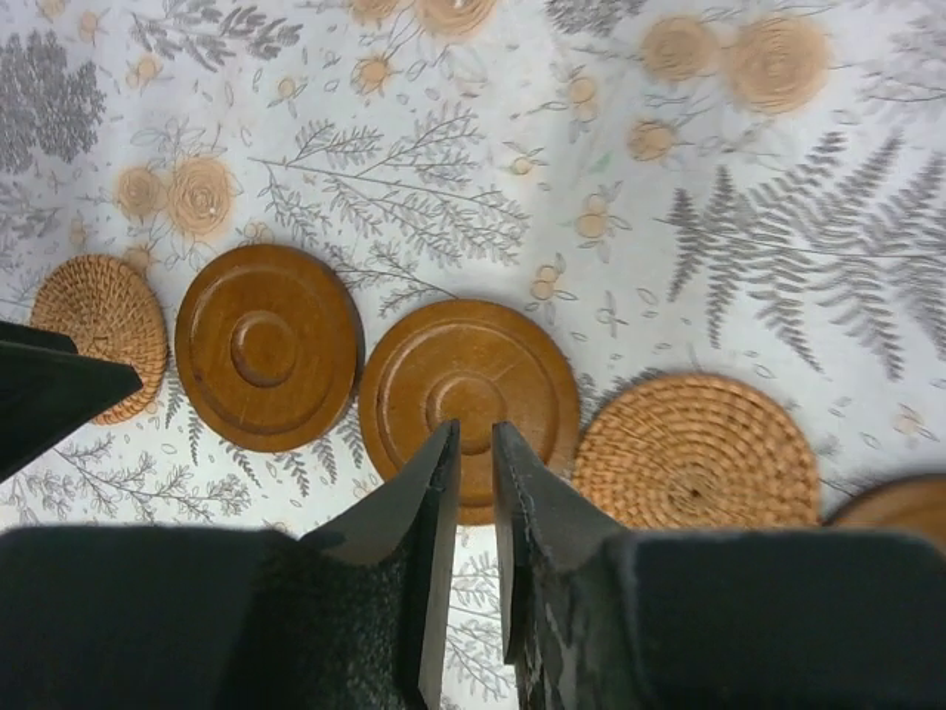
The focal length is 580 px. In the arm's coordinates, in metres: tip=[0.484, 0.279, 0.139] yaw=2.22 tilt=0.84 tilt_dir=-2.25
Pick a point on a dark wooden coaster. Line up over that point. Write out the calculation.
Dark wooden coaster: at (268, 336)
Spot straight below the gripper: (545, 385)
Gap right in the image ≈ -0.146 m
Gap up in the image ≈ 0.022 m
Image right, in the arm's axes = (cos(yaw), sin(yaw)) = (cos(2.22), sin(2.22)) = (-0.605, 0.797)
Image up, in the arm's axes = (-sin(yaw), cos(yaw)) = (-0.797, -0.605)
Move = gap right × image right + gap up × image up = -0.146 × (-0.605, 0.797) + 0.022 × (-0.797, -0.605) = (0.071, -0.130) m
New position = tip + move = (0.484, 0.279) + (0.071, -0.130) = (0.555, 0.149) m
Distance to move = √(0.071² + (-0.130)²) = 0.148 m
Already lined up (within 0.02 m)? 0.148 ≥ 0.02, so no
